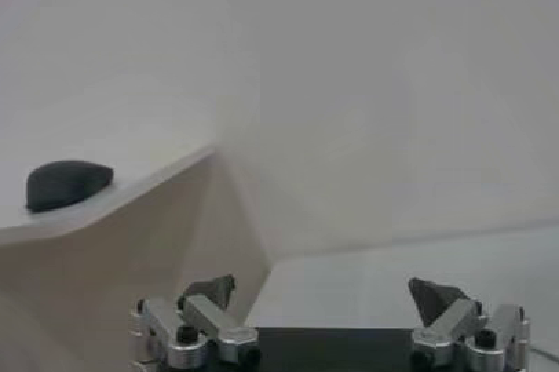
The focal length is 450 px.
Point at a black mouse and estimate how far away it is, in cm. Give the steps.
Location: (68, 179)
Endpoints: (26, 191), (113, 173)
Size in pixels = sqrt((113 - 26)^2 + (191 - 173)^2) = 89 px
Actual size ≈ 9.0 cm
Depth = focal length * actual size / size in pixels = 450 * 9.0 / 89 = 45.5 cm
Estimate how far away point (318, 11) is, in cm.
62.5
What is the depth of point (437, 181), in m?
0.663
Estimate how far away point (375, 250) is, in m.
0.687
